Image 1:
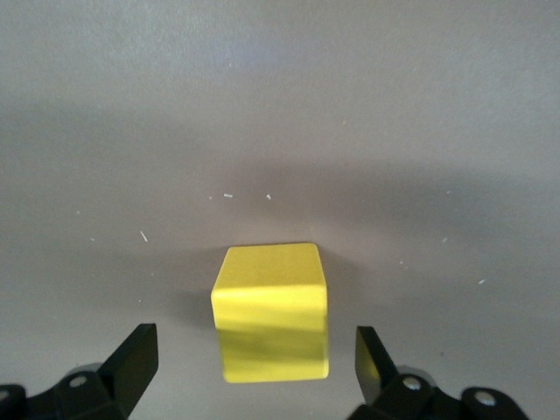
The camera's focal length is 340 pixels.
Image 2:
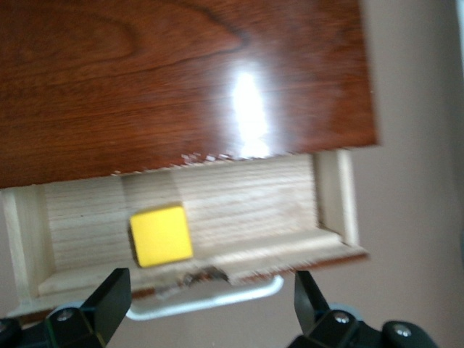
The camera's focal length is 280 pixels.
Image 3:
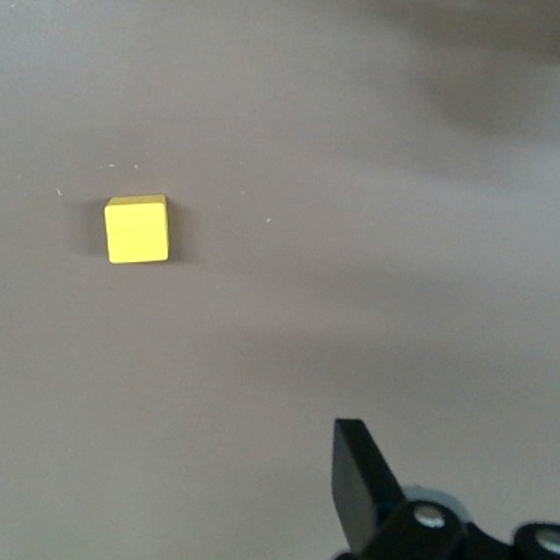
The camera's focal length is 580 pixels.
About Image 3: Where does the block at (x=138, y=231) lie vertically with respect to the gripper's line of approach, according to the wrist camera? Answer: Approximately 0.6 in up.
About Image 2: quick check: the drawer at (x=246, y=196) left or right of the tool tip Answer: Looks like right.
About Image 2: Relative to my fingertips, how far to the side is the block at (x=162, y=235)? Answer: 2.2 in left, more or less.
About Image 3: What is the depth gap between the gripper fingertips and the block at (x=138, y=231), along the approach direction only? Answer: Roughly 12.7 in ahead of the tips.
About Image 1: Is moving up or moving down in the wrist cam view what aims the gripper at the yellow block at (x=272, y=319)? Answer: Shift up.
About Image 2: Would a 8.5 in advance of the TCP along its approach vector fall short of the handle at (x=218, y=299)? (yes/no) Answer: no
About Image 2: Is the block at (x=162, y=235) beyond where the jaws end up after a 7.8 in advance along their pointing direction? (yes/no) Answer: no
